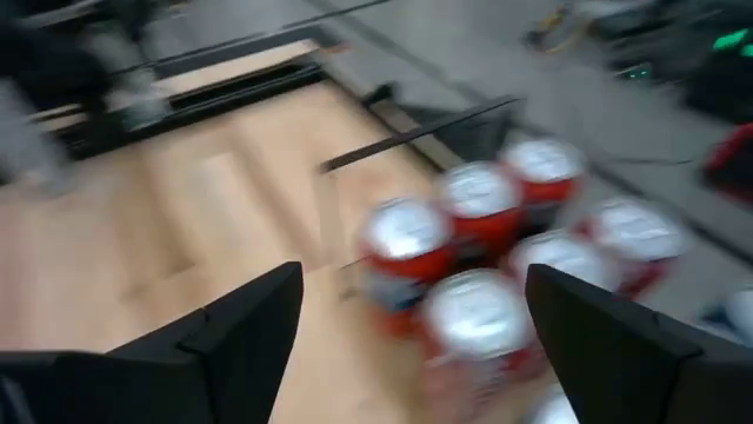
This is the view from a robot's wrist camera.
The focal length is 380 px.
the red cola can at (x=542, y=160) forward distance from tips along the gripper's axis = 203 millimetres
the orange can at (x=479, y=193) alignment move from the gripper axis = Right by 61 millimetres; down by 30 millimetres
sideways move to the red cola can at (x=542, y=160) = Right by 117 millimetres
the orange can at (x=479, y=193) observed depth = 283 millimetres
